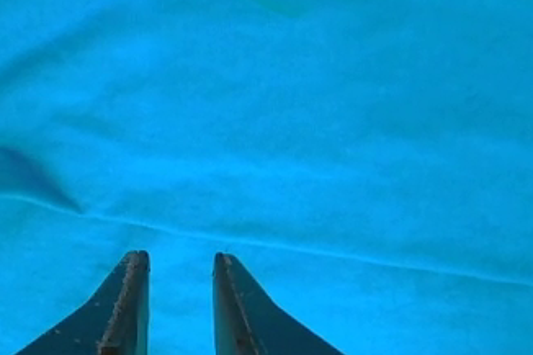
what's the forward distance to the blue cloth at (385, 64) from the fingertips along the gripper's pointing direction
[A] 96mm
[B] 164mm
[A]
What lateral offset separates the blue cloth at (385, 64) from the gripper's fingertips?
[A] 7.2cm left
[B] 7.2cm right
[B]
